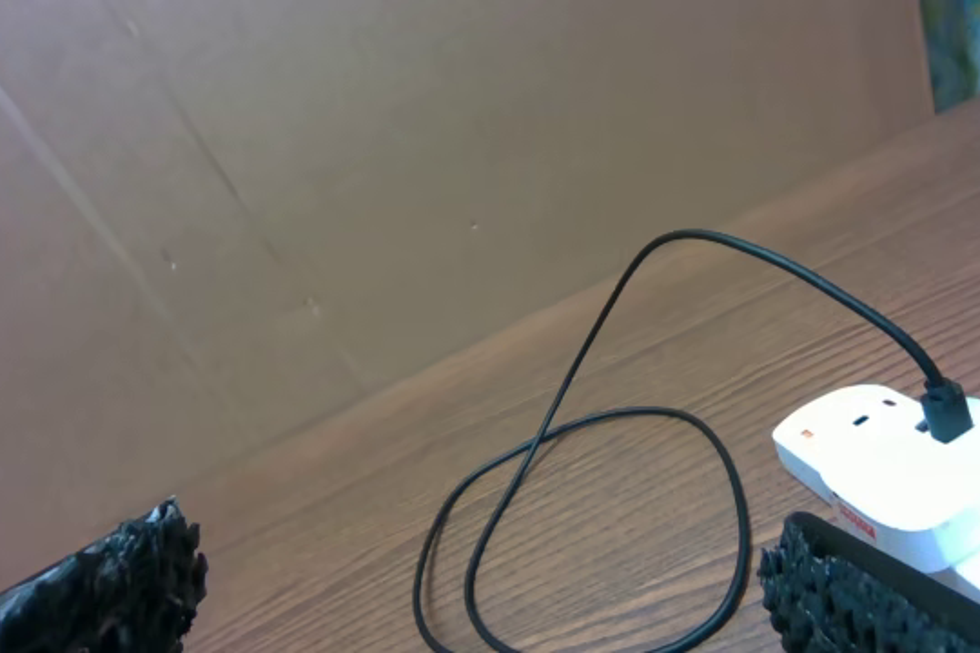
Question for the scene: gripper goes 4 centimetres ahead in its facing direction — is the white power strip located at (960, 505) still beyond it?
Yep

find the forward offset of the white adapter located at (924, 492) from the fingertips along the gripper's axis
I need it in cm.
Roughly 9.5 centimetres

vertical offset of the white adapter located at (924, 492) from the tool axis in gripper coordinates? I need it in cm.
Down: 7.1 centimetres

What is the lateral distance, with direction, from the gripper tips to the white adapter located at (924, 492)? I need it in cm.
Right: 15.5 centimetres

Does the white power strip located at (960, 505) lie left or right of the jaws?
Right

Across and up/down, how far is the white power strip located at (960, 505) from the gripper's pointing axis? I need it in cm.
Right: 16.3 centimetres, down: 7.2 centimetres

